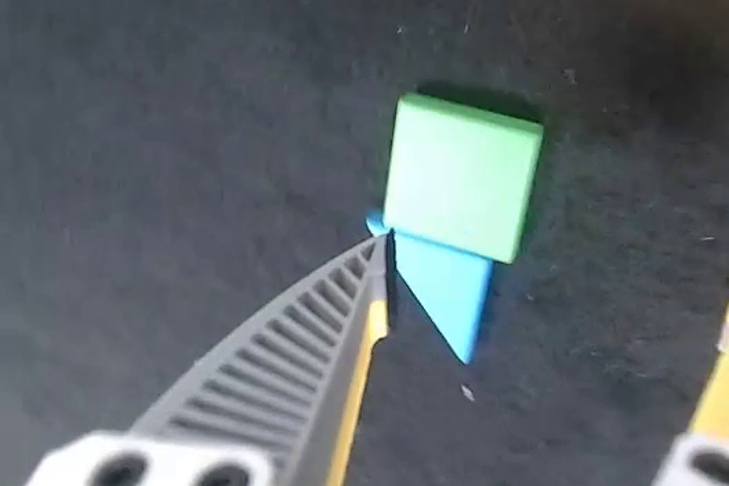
width of the green square @ (461,160)? 0.035 meters.
For this image, determine the depth of the green square @ (461,160). 0.154 meters.
